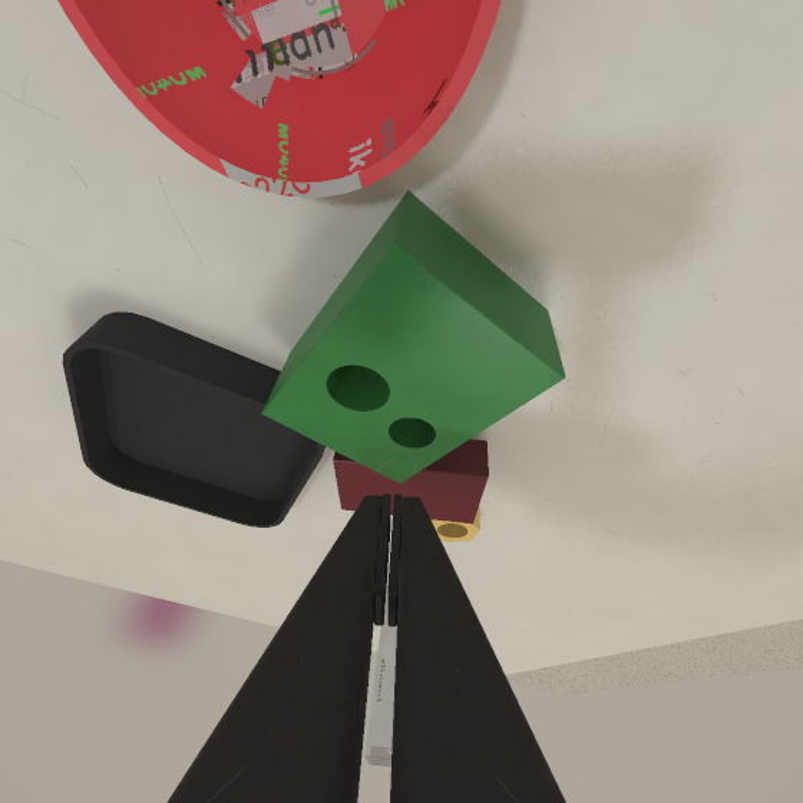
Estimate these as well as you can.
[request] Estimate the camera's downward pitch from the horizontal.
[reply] 44 deg
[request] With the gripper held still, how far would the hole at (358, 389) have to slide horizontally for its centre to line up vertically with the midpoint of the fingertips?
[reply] 2 centimetres
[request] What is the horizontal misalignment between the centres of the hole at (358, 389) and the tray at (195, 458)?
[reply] 13 centimetres
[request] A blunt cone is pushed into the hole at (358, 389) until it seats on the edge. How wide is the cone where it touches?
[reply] 2 centimetres
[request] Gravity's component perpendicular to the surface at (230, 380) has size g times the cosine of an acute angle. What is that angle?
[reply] 90 deg
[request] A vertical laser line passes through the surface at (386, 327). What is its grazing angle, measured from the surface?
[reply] 90 deg
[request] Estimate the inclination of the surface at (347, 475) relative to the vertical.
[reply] 90 deg
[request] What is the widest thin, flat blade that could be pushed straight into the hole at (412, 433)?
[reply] 2 centimetres
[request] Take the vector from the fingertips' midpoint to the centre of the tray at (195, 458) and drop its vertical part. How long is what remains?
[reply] 15 centimetres
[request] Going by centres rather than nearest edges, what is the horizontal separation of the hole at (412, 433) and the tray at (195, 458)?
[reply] 14 centimetres
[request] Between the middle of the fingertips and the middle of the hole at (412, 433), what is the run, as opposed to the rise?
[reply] 2 centimetres
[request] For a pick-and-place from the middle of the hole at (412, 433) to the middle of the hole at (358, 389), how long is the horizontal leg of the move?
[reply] 3 centimetres
